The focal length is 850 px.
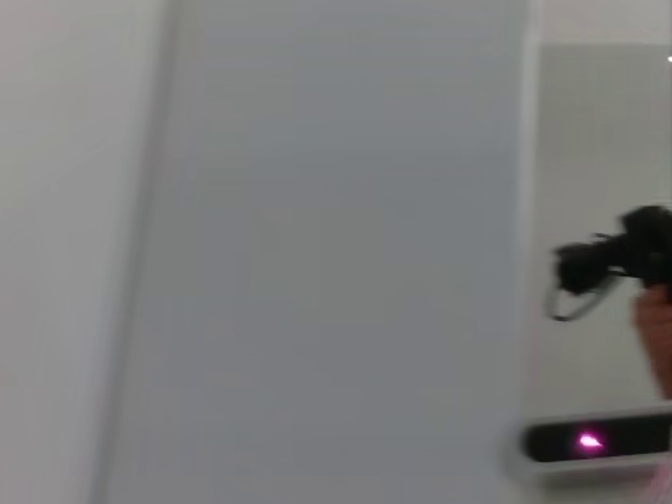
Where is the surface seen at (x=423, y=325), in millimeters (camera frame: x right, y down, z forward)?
(81, 69, 797)

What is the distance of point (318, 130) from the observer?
2.840ft

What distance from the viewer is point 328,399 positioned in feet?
2.588

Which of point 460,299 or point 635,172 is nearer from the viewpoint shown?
point 460,299

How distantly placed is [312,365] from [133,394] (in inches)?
7.07

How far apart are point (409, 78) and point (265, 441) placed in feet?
1.270

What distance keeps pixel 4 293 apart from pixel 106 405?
0.678 feet

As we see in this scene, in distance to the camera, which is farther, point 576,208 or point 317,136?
point 576,208

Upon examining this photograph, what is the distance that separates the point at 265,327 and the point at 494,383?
21.9 centimetres

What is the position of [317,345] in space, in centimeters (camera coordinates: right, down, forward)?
(-1.8, 8.9, 80.4)

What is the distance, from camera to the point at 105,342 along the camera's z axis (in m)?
0.827

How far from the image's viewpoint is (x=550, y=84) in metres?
1.898

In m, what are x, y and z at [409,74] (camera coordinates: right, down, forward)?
(0.073, -0.179, 0.871)

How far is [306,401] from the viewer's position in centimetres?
79.1

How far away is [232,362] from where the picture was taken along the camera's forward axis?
811 mm

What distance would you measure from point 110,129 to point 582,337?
46.28 inches

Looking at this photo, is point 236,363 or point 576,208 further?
point 576,208

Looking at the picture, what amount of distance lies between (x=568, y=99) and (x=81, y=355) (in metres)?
1.393

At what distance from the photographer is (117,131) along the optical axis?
0.839m

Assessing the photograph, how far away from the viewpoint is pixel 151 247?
2.807 feet

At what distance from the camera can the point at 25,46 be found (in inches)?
26.31
